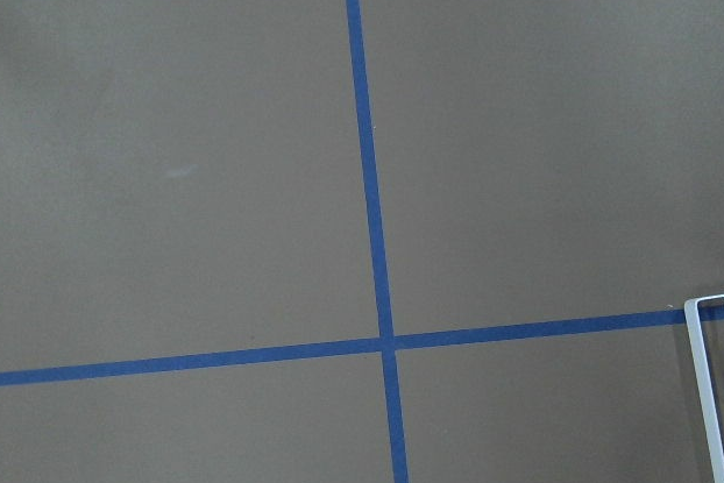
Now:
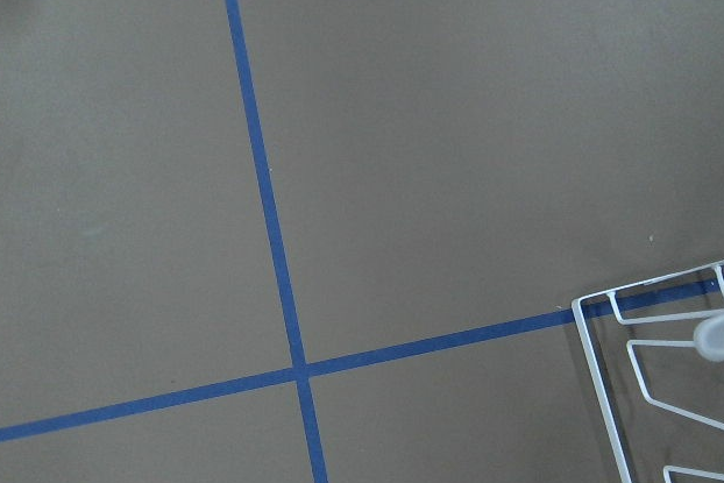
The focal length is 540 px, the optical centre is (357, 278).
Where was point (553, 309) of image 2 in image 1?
[664, 307]
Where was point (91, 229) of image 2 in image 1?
[177, 170]
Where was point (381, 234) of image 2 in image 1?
[486, 208]
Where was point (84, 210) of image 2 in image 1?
[172, 149]
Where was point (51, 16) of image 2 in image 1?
out of view
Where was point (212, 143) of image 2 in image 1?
[314, 93]
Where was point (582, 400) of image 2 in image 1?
[684, 406]
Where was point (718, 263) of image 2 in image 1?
out of view
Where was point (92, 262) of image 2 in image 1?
[176, 205]
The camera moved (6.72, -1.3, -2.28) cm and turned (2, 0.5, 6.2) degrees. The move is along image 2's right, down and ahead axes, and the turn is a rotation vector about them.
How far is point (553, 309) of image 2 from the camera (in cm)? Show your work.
Same point in image 1: (664, 307)
Lens distortion: small
Without the rotation = (664, 307) rotated by (-2, -0.5, -6.2) degrees = (661, 293)
Parallax in x = 661 - 553 = 108 px
Pixels from centre = 661 - 357 = 304 px
Depth = (focal length * move right - pixels from centre * move ahead) / parallax = (540 * 6.72 - 304 * (-2.28)) / 108 = (3628.8 - (-693.12)) / 108 = 4321.92 / 108 = 40.0 cm
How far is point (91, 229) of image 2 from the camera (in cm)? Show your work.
Same point in image 1: (177, 170)
Lens distortion: small
Without the rotation = (177, 170) rotated by (-2, -0.5, -6.2) degrees = (163, 209)
Parallax in x = 163 - 91 = 72 px
Pixels from centre = 163 - 357 = -194 px
Depth = (focal length * move right - pixels from centre * move ahead) / parallax = (540 * 6.72 - (-194) * (-2.28)) / 72 = (3628.8 - 442.32) / 72 = 3186.48 / 72 = 44.3 cm
